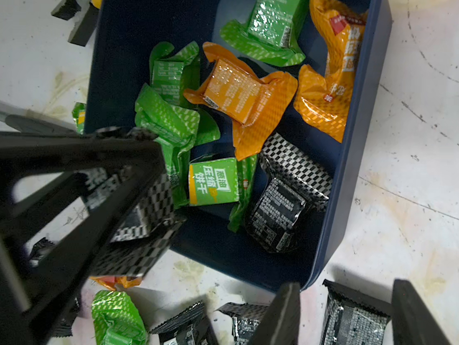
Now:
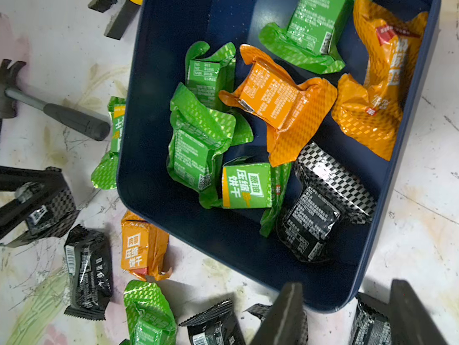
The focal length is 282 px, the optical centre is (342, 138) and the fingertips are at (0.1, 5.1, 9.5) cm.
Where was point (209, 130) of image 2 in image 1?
[173, 128]
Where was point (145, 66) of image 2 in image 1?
[107, 70]
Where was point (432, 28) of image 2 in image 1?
[375, 13]
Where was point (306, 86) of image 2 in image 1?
[269, 79]
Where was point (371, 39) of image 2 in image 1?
[326, 30]
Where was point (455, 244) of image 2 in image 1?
[418, 225]
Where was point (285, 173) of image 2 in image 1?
[253, 167]
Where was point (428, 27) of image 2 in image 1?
[371, 11]
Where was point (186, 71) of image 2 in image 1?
[150, 72]
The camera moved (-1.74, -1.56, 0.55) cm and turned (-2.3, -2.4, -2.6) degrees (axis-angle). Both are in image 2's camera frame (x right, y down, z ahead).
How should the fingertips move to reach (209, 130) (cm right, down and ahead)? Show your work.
Same point in image 1: (173, 128)
Lens distortion: small
Without the rotation = (173, 128) rotated by (2.3, 2.4, 2.6) degrees = (189, 110)
Disparity in x = 189 - 209 = -20 px
Pixels from centre = 189 - 342 = -153 px
Depth = (focal length × move right - pixels from centre × move ahead) / disparity = (282 × (-1.74) - (-153) × 0.55) / (-20) = (-490.68 - (-84.15)) / (-20) = -406.53 / (-20) = 20.3 cm
Right of the camera = (x - centre x) × depth / focal length = (209 - 342) × 20.3 / 282 = -9.6 cm
Down from the camera = (y - centre y) × depth / focal length = (130 - 138) × 20.3 / 282 = -0.6 cm
From the fingertips = (right, down, depth) - fingertips = (-9.6, -0.6, 20.3) - (0.1, 5.1, 9.5) = (-9.7, -5.7, 10.8) cm
Between the fingers? no
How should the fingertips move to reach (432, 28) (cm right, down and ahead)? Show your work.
Same point in image 1: (375, 13)
Lens distortion: small
Without the rotation = (375, 13) rotated by (2.3, 2.4, 2.6) degrees = (394, 0)
Disparity in x = 394 - 432 = -38 px
Pixels from centre = 394 - 342 = 52 px
Depth = (focal length × move right - pixels from centre × move ahead) / disparity = (282 × (-1.74) - 52 × 0.55) / (-38) = (-490.68 - 28.6) / (-38) = -519.28 / (-38) = 13.7 cm
Right of the camera ≈ 4.4 cm
Down from the camera ≈ -5.0 cm
From the fingertips = (right, down, depth) - fingertips = (4.4, -5.0, 13.7) - (0.1, 5.1, 9.5) = (4.3, -10.1, 4.2) cm
Between the fingers? no
